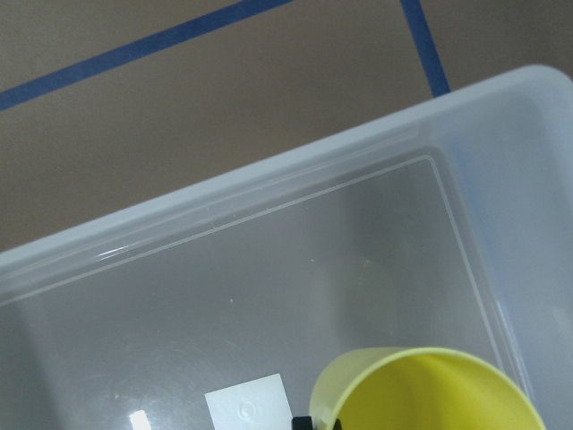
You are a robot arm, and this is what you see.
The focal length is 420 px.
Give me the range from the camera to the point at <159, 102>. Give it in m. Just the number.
0.230
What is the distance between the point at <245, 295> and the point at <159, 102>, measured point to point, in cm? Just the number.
11.7
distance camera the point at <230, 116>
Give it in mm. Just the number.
230
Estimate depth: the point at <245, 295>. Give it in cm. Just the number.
23.2
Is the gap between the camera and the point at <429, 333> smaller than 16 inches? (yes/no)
yes
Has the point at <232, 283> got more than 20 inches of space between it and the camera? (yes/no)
no
